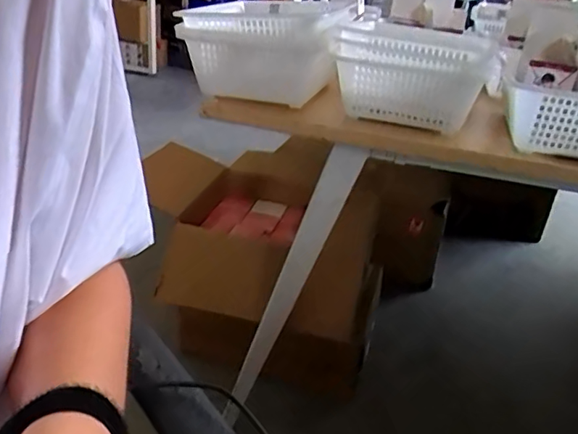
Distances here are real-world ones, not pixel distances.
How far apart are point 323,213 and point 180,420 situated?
674mm

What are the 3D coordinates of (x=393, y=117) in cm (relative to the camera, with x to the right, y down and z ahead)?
(18.3, -17.5, 93.4)

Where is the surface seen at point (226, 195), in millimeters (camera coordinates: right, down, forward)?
(-185, -64, 1581)

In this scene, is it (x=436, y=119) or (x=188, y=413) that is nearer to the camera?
(x=188, y=413)

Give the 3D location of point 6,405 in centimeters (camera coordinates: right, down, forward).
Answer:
(-17.4, 11.6, 32.7)

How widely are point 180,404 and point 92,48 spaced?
312mm

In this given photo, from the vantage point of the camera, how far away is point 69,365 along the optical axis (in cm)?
33.3

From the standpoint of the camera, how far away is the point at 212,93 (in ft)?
3.13

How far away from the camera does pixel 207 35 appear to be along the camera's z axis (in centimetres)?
91.1

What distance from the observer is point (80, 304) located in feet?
1.25

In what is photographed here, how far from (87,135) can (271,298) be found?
89.2 cm

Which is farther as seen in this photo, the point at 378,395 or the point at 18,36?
the point at 378,395

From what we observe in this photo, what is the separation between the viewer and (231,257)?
122.5 cm

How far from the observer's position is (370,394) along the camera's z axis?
1221mm

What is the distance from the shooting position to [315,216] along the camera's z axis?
42.89 inches

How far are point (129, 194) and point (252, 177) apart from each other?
1.23 metres

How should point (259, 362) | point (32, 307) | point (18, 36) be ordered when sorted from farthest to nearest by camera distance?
point (259, 362), point (32, 307), point (18, 36)

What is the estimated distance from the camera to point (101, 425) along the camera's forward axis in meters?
0.28

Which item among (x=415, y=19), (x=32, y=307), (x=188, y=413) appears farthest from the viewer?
(x=415, y=19)

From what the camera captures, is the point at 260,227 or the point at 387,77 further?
the point at 260,227

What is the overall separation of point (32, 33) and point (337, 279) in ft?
3.12

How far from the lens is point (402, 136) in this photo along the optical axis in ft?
3.02

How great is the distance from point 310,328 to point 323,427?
0.711ft
